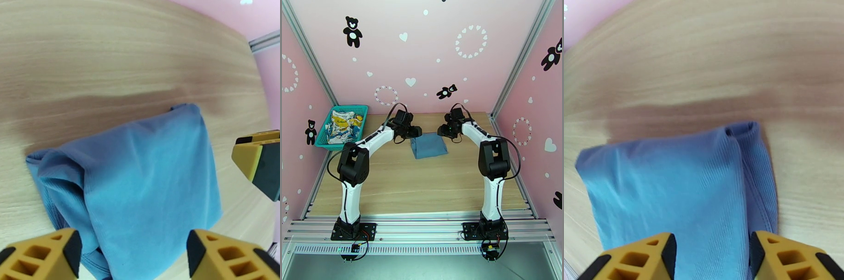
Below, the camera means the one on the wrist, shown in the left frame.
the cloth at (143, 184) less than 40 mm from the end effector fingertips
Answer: No.
